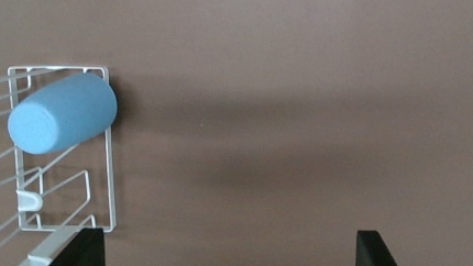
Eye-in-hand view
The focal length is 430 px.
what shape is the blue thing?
it's roughly a cylinder with rounded edges, lying on its side.
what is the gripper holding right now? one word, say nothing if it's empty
nothing
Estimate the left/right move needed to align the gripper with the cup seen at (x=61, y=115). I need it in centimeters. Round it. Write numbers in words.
left by nineteen centimetres
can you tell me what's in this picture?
a light blue cup-like object rests on a white wire rack at the left of a plain brownish-grey surface, with two dark gripper tips at the bottom edge.
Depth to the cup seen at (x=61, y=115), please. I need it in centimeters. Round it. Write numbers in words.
forty-three centimetres
